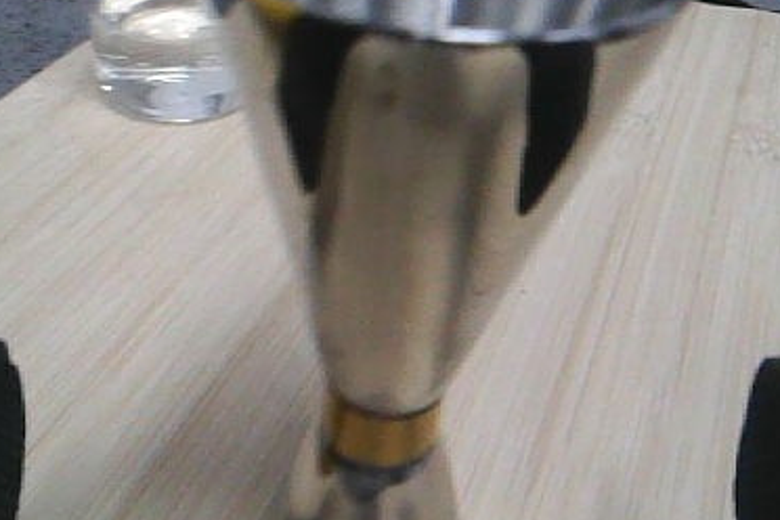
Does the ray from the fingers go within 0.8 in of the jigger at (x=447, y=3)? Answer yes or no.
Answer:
No
